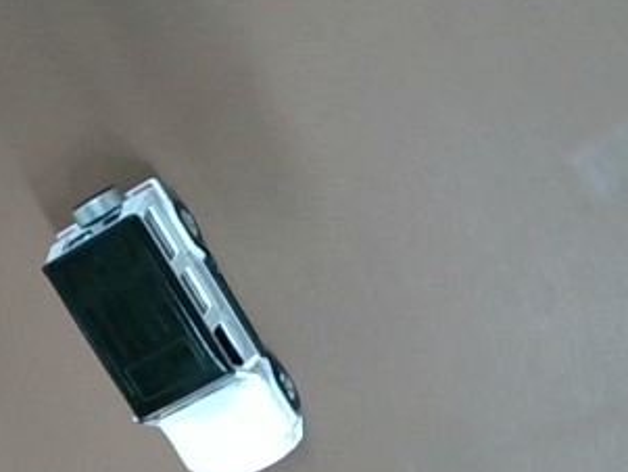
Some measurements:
The depth of the jeep at pixel (174, 349) is twenty-nine centimetres.
Comparing pixel (284, 274) and pixel (151, 249), the more distant object is pixel (284, 274).
The real-world distance between the jeep at pixel (174, 349) and pixel (301, 115) is approximately ten centimetres.
Relative to the camera, pixel (341, 78) sits at a depth of thirty-two centimetres.
Seen from the camera, pixel (424, 389) lies at a depth of thirty-four centimetres.
From where the picture was taken, pixel (336, 257) is about thirty-three centimetres away.
